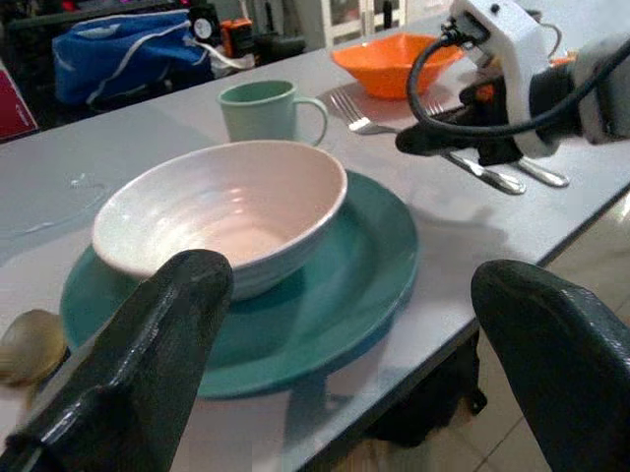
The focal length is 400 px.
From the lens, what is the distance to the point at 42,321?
10.48 inches

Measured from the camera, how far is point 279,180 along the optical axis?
29.6 cm

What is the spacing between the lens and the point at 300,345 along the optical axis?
218 mm

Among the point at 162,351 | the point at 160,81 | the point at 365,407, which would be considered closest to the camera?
the point at 162,351

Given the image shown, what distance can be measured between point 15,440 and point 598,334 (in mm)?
83

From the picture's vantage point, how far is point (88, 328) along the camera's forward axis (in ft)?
0.748

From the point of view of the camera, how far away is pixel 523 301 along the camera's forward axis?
0.080 m

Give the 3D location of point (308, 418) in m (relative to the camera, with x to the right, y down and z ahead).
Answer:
(-0.006, 0.093, 0.203)

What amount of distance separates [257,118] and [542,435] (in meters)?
0.355

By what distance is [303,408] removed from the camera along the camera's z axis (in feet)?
0.681

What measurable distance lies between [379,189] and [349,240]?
4.7 centimetres

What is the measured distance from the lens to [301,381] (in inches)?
8.60

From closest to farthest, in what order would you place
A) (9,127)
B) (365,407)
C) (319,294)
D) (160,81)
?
(365,407) → (319,294) → (9,127) → (160,81)

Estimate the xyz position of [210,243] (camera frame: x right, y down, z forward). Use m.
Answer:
(-0.080, 0.006, 0.289)

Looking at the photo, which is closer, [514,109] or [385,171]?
[514,109]

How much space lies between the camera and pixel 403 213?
0.279 meters

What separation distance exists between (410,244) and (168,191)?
173 millimetres

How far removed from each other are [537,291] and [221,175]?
0.261 m

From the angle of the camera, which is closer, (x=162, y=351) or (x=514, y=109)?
(x=162, y=351)

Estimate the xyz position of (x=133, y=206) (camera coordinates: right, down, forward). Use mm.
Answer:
(-124, -20, 264)

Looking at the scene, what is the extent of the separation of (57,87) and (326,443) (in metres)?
0.876

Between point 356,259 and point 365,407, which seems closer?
point 365,407

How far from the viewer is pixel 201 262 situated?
0.283 feet
